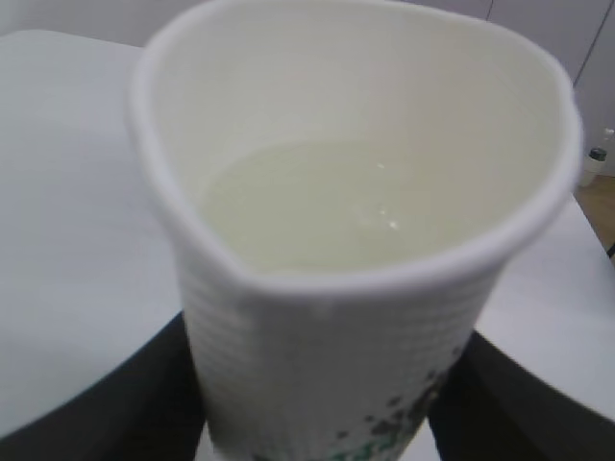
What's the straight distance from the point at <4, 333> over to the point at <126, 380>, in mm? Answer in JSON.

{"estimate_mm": 131}

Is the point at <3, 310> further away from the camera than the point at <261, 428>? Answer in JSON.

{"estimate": true}

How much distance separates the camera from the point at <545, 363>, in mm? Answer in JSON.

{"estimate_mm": 208}

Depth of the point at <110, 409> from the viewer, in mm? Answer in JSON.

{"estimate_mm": 74}

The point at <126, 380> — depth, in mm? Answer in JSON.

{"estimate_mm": 83}

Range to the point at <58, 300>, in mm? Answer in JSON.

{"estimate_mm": 198}

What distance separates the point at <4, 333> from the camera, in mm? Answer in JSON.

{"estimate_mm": 182}

